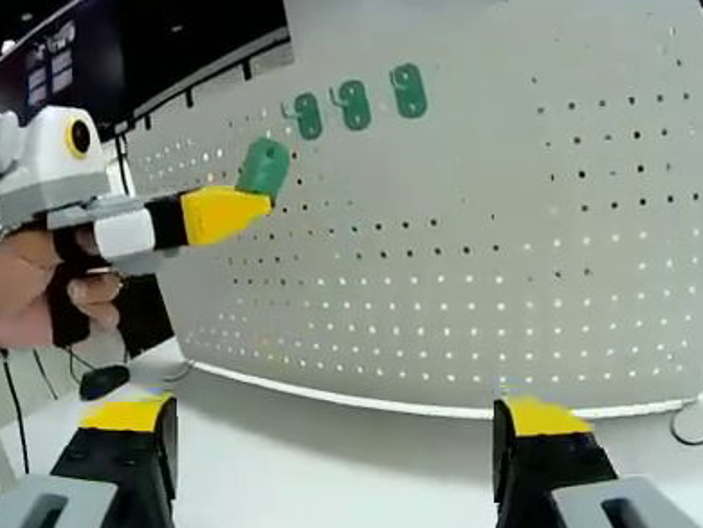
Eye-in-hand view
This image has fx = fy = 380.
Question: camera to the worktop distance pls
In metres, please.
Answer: 0.266 m

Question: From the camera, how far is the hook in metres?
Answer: 0.207 m

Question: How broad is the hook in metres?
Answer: 0.026 m

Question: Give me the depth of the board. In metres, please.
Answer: 0.293 m

